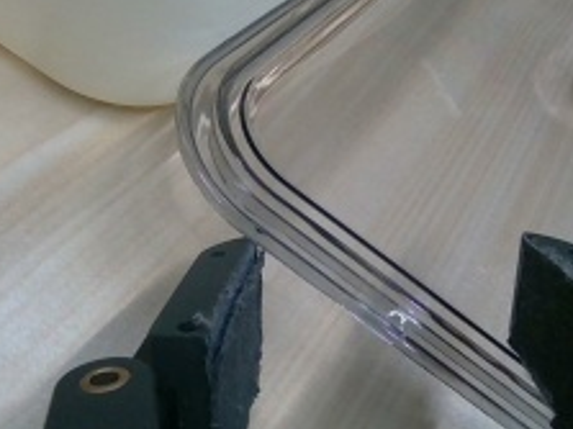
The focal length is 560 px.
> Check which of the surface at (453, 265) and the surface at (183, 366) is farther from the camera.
the surface at (453, 265)
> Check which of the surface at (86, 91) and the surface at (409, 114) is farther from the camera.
the surface at (409, 114)
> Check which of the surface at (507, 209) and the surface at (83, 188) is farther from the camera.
the surface at (507, 209)
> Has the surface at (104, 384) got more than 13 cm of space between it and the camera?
no
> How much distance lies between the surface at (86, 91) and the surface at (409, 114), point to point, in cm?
8.5 cm
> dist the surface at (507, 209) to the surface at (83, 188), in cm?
10.7 cm
